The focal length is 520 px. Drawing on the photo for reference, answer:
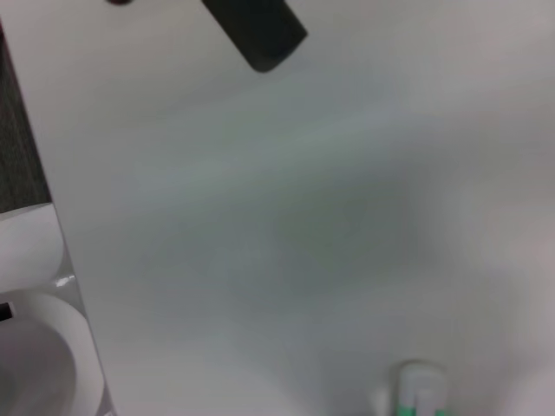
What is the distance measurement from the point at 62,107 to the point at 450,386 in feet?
0.56

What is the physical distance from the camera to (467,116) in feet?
0.60

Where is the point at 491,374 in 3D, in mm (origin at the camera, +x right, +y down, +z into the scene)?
(71, 56, 180)

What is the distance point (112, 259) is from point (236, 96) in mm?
75

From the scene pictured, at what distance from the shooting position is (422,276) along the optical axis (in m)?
0.18

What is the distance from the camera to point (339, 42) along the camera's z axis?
0.613ft

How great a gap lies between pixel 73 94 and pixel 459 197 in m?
0.14

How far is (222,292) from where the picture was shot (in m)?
0.19

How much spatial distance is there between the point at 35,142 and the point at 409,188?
139 mm

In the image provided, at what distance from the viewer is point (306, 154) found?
0.614 feet

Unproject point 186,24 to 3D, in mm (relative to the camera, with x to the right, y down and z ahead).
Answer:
(-35, -67, 192)

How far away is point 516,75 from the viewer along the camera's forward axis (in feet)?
0.59

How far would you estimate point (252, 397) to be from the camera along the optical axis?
7.38 inches

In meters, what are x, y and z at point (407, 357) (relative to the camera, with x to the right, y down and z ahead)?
(0.043, 0.051, 0.182)

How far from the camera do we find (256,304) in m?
0.19

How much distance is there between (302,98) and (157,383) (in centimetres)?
11.5

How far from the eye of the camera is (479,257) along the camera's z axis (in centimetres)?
18.1
